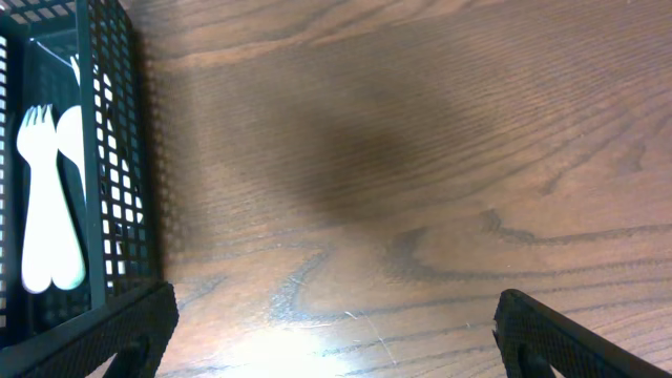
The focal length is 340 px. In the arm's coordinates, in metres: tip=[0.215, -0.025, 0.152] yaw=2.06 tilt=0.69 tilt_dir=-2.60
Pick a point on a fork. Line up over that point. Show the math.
Fork: at (53, 261)
Where the gripper would land: (342, 292)
Error right in the picture ≈ -0.218 m
Error up in the picture ≈ 0.020 m
Picture right, in the arm's axes = (cos(yaw), sin(yaw)) = (cos(2.06), sin(2.06)) = (-0.470, 0.883)
Picture up, in the arm's axes = (-sin(yaw), cos(yaw)) = (-0.883, -0.470)
Move = error right × picture right + error up × picture up = -0.218 × (-0.470, 0.883) + 0.020 × (-0.883, -0.470) = (0.085, -0.202) m
Goal = tip + move = (0.215, -0.025) + (0.085, -0.202) = (0.300, -0.227) m
Distance to move = √(0.085² + (-0.202)²) = 0.219 m
Lined up to begin with (within 0.02 m)? 0.219 ≥ 0.02, so no
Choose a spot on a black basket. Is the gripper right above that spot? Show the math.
Black basket: at (53, 29)
Where the gripper would land: (342, 292)
Error right in the picture ≈ -0.264 m
Error up in the picture ≈ 0.226 m
Picture right, in the arm's axes = (cos(yaw), sin(yaw)) = (cos(2.06), sin(2.06)) = (-0.470, 0.883)
Picture up, in the arm's axes = (-sin(yaw), cos(yaw)) = (-0.883, -0.470)
Move = error right × picture right + error up × picture up = -0.264 × (-0.470, 0.883) + 0.226 × (-0.883, -0.470) = (-0.075, -0.339) m
Goal = tip + move = (0.215, -0.025) + (-0.075, -0.339) = (0.140, -0.364) m
Distance to move = √((-0.075)² + (-0.339)²) = 0.347 m
Lined up (within 0.02 m)? 0.347 ≥ 0.02, so no
